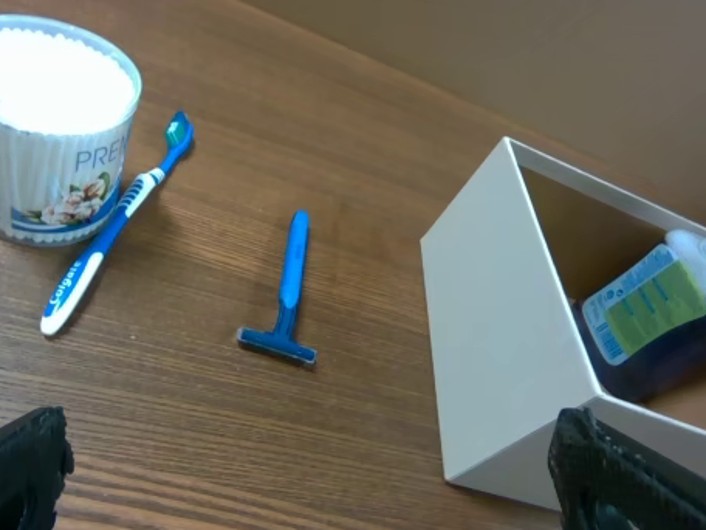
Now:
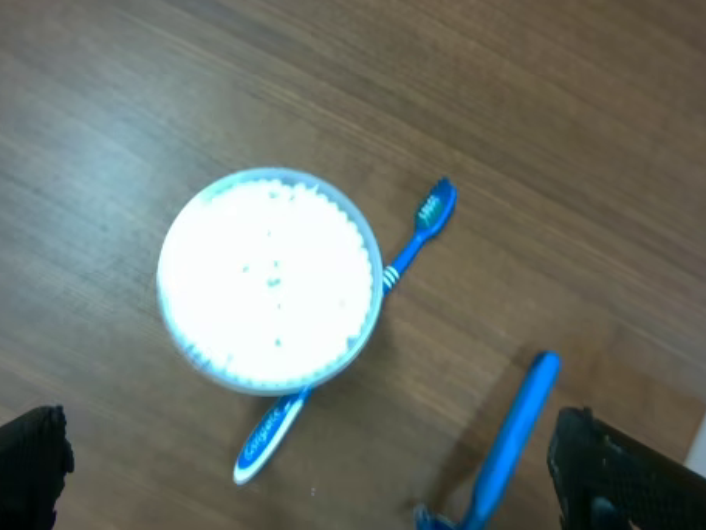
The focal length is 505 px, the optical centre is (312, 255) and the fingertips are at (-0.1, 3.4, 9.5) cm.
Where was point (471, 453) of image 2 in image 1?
[268, 288]
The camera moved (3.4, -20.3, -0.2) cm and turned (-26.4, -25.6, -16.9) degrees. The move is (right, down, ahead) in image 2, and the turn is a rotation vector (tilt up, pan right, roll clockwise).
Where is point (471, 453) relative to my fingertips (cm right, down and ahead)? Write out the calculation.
Match in image 1: (268, 288)
Lens distortion: small
Without the rotation = (268, 288) rotated by (26.4, 25.6, 16.9) degrees = (539, 58)
Shift in y = 58 - 453 = -395 px
Pixels from centre = 58 - 255 = -197 px
Depth = (focal length × move down - pixels from centre × move ahead) / shift = (505 × (-20.3) - (-197) × (-0.2)) / (-395) = (-10251.5 - 39.4) / (-395) = -10290.9 / (-395) = 26.1 cm
Right of the camera = (x - centre x) × depth / focal length = (471 - 312) × 26.1 / 505 = 8.2 cm
Down from the camera = (y - centre y) × depth / focal length = (453 - 255) × 26.1 / 505 = 10.2 cm
From the fingertips = (right, down, depth) - fingertips = (8.2, 10.2, 26.1) - (-0.1, 3.4, 9.5) = (8.3, 6.8, 16.6) cm
Between the fingers? no
